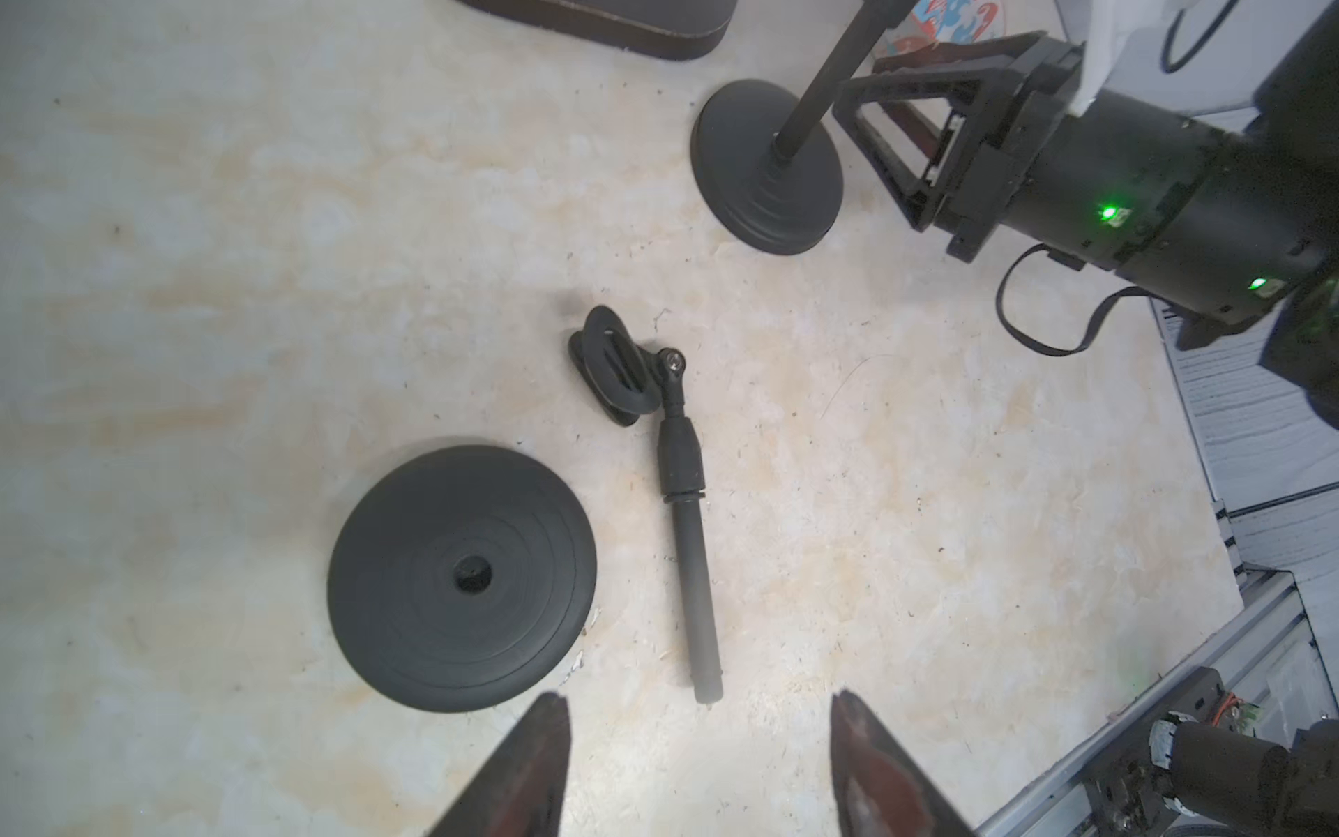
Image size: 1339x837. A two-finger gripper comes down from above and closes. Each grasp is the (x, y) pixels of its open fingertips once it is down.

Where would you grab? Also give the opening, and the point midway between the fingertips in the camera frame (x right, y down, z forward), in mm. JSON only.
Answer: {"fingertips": [[644, 508], [716, 476]], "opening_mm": 48, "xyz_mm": [-2, 26, 272]}

